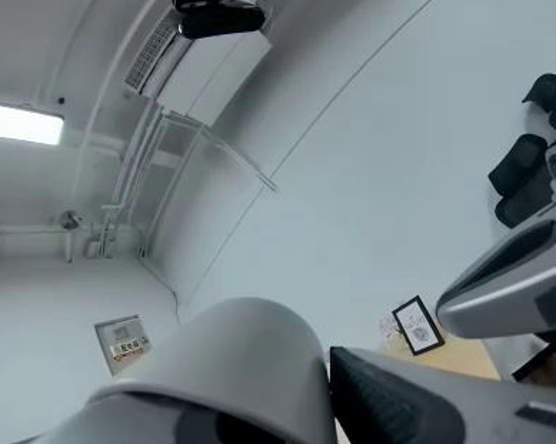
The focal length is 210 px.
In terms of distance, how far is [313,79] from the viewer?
1.43 meters

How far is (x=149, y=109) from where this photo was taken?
5.224ft

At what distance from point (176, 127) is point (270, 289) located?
1732mm

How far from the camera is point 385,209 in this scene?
1.12 m

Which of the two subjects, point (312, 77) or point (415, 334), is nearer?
point (415, 334)

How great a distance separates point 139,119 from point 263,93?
1158mm

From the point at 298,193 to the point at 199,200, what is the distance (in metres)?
1.08

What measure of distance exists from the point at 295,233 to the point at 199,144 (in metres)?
1.41

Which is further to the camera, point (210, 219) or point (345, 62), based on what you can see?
point (210, 219)

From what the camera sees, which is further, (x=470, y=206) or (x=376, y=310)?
(x=376, y=310)

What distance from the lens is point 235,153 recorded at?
1744 mm

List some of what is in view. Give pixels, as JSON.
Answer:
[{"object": "cup", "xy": [235, 373]}]

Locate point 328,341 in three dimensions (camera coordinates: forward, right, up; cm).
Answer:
(127.1, 32.0, -79.8)

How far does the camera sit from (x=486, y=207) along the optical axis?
0.80m

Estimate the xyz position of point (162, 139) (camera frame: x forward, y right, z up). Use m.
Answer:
(1.870, -1.069, 0.770)

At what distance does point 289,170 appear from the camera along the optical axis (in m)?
1.50

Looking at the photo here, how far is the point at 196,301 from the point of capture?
6.892ft

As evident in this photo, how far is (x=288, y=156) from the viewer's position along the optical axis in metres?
1.52
